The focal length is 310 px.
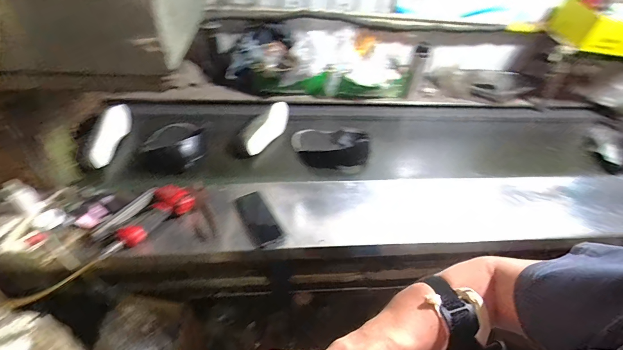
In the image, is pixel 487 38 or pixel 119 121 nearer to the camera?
pixel 119 121

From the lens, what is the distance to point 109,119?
1.08 metres

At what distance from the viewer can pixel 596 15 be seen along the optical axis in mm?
1061

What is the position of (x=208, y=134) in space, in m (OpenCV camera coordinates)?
(-0.367, -0.144, 1.116)

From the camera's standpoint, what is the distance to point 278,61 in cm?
122.4

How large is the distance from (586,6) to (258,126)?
1162 mm

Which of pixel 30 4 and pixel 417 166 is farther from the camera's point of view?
pixel 417 166

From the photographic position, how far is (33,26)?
23.18 inches

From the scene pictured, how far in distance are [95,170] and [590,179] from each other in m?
1.55

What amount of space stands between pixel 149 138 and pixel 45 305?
27.95 inches

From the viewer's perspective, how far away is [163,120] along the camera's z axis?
111.3 cm

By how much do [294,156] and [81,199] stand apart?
627mm

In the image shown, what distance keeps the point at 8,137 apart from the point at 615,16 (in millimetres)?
1827

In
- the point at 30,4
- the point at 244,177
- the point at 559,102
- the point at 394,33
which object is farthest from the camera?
the point at 559,102

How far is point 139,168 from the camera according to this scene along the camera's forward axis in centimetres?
100.7

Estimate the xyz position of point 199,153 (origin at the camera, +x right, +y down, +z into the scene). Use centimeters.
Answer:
(-35.9, -6.9, 100.6)

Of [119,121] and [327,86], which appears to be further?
[327,86]

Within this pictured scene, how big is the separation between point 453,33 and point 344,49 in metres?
0.43

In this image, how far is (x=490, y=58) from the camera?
4.497ft

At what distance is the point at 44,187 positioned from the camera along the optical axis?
84.1 centimetres

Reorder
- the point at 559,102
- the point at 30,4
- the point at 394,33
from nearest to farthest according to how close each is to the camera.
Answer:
1. the point at 30,4
2. the point at 394,33
3. the point at 559,102

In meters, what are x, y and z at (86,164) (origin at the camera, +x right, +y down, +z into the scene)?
(-0.674, -0.032, 0.941)

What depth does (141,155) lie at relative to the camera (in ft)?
3.37
